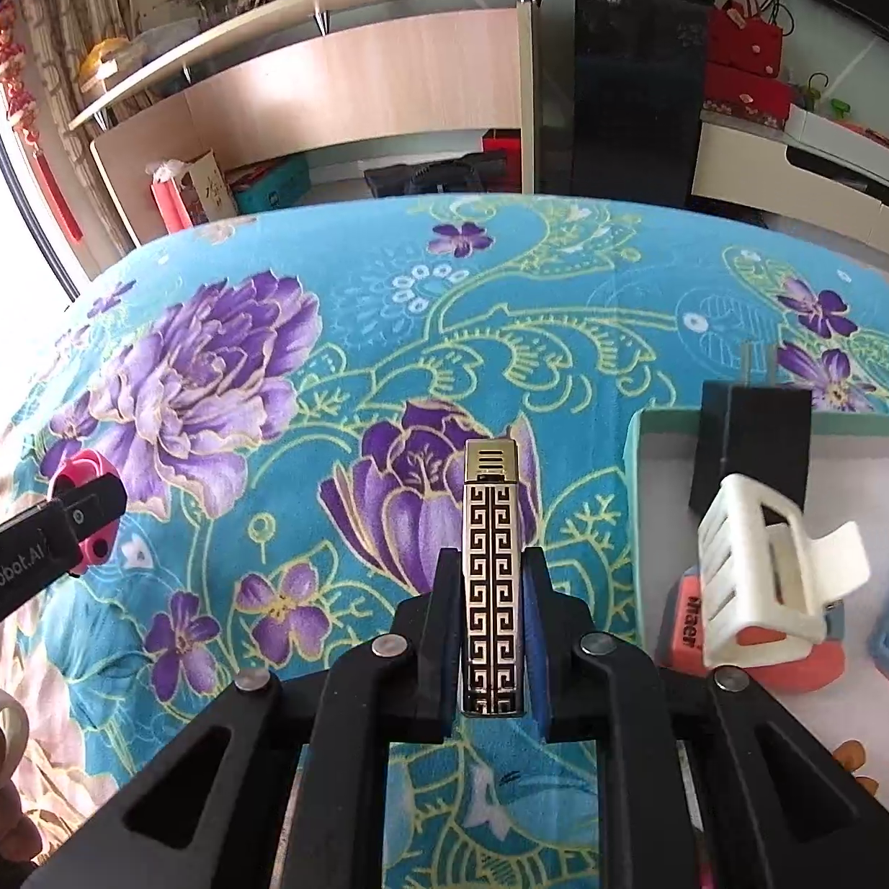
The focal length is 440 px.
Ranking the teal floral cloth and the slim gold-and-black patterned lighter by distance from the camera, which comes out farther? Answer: The teal floral cloth
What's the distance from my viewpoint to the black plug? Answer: Approx. 13 cm
